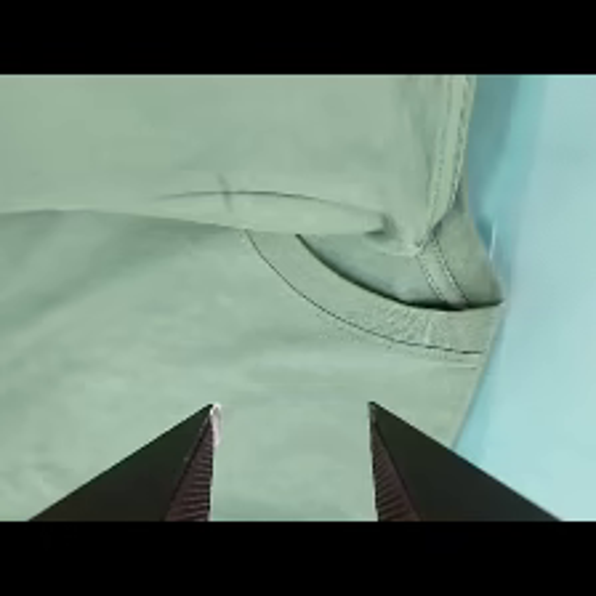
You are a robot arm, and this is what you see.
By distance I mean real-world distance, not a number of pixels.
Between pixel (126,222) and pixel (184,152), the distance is 5.2 cm.
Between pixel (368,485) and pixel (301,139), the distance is 19.7 cm.
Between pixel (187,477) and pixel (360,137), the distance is 19.9 cm.
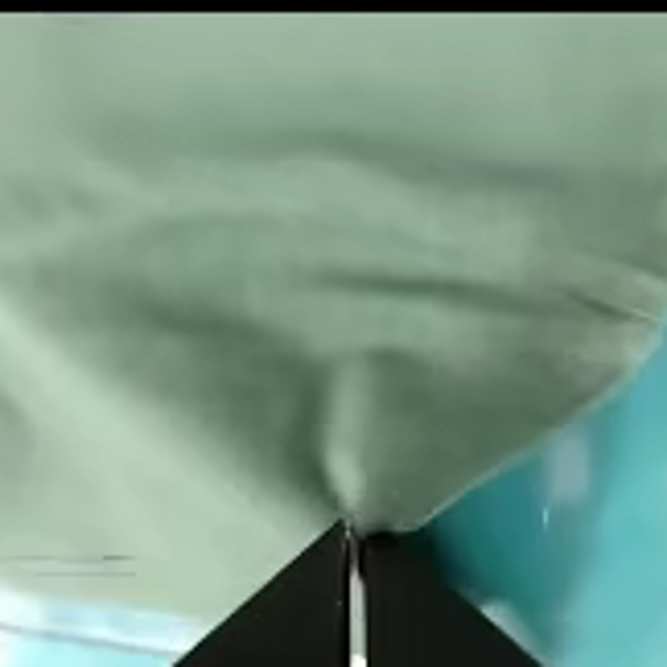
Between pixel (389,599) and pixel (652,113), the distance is 11.0 cm.
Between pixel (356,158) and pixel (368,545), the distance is 8.3 cm.
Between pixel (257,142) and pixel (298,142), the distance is 0.9 cm.
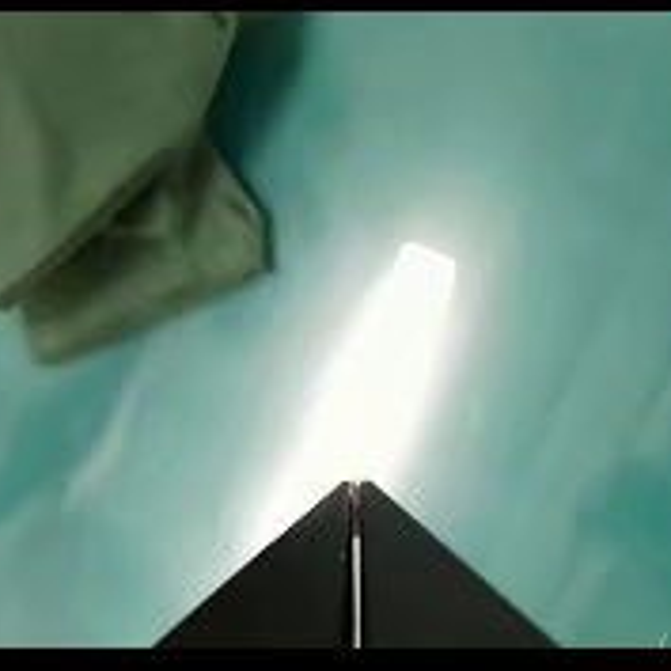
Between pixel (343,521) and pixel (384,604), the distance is 2.6 cm.
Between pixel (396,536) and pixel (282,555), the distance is 1.9 cm.
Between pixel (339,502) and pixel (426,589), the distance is 4.0 cm.
